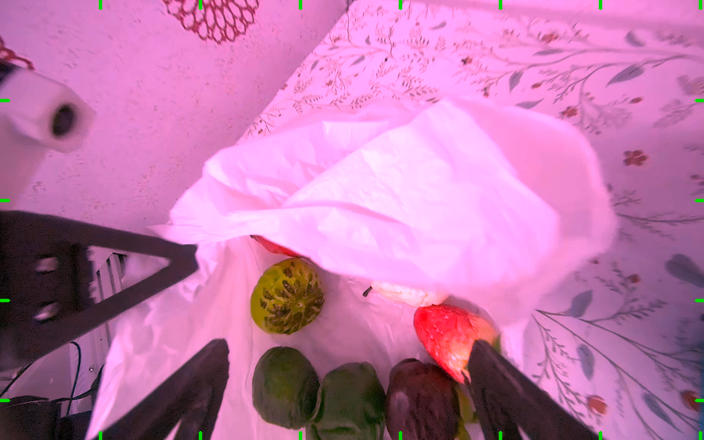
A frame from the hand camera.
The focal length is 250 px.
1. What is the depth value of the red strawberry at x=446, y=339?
~0.196m
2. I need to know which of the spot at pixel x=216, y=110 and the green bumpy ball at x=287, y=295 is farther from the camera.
The spot at pixel x=216, y=110
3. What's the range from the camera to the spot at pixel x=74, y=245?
~0.130m
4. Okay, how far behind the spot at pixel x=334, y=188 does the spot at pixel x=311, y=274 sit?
~0.147m
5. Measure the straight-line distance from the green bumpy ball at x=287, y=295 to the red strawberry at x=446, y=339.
~0.146m
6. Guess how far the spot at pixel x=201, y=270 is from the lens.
~0.159m
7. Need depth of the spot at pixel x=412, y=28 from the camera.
~0.411m
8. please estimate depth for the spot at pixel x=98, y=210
~0.456m
